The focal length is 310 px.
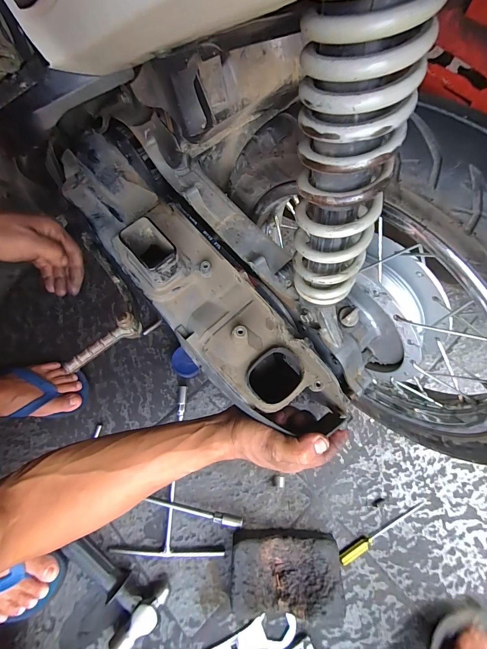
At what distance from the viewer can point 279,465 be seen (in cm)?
34.2

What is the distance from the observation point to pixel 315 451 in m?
0.31

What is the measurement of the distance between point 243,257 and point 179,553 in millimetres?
507

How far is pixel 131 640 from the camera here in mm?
462

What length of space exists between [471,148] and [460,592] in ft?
2.28

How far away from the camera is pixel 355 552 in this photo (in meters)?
0.54

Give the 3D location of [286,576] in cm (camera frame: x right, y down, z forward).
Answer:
(6.9, 40.7, 50.2)

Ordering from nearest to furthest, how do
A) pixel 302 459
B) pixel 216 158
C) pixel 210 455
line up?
1. pixel 302 459
2. pixel 210 455
3. pixel 216 158

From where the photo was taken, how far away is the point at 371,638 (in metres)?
0.50

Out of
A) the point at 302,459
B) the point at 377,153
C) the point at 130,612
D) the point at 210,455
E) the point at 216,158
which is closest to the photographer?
the point at 377,153

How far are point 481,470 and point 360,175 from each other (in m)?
0.68

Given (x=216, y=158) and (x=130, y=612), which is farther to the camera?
(x=130, y=612)

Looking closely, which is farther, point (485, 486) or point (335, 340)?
point (485, 486)

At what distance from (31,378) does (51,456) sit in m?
0.29

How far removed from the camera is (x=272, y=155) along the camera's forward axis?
0.29 meters

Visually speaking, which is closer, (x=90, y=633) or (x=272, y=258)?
(x=272, y=258)

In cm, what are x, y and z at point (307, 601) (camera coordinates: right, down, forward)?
(9.8, 42.8, 48.0)

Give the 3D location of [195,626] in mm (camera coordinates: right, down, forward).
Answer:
(-76, 481, 494)

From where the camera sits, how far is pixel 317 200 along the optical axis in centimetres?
18.5

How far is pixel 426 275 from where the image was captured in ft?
1.07

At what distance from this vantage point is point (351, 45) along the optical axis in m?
0.12

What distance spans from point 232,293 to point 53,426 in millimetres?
489

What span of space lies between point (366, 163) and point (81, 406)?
2.089ft
